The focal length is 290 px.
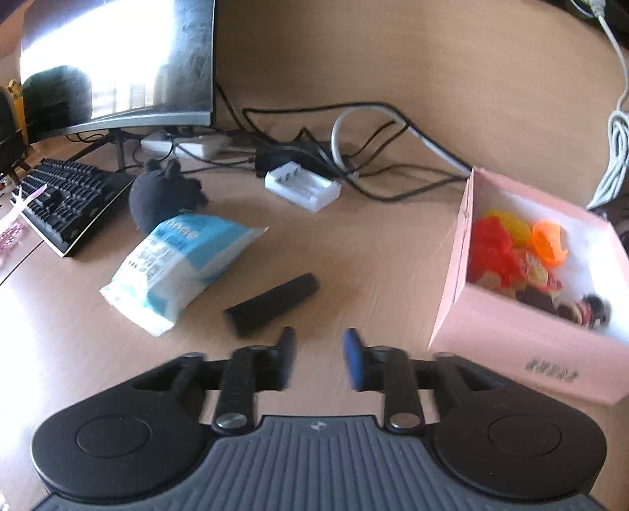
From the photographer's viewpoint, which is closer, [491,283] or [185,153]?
[491,283]

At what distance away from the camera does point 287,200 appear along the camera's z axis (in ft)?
1.107

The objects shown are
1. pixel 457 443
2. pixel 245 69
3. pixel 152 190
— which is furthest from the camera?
pixel 245 69

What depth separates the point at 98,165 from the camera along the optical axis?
0.417 m

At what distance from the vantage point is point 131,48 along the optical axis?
253mm

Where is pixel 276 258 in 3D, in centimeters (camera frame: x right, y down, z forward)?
(-4.1, -0.8, 26.7)

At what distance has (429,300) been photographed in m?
0.234

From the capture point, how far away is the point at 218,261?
0.724 feet

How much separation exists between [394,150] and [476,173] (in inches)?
5.15

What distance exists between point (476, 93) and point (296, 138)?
0.850ft

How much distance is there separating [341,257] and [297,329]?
0.281ft

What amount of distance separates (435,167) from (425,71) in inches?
5.08

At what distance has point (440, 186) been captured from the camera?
0.369 meters

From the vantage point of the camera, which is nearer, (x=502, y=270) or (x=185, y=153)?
(x=502, y=270)

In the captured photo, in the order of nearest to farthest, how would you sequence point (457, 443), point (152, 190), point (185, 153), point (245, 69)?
1. point (457, 443)
2. point (152, 190)
3. point (245, 69)
4. point (185, 153)

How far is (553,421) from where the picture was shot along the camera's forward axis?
0.151ft

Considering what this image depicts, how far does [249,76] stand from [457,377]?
46.1 centimetres

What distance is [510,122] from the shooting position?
279 mm

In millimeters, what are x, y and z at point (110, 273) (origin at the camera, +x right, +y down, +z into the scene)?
(-211, 7, 245)

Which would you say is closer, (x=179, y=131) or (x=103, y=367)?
(x=103, y=367)

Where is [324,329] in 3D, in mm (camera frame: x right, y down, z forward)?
(2, 46, 214)

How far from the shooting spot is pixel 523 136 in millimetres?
282

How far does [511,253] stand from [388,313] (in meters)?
0.114
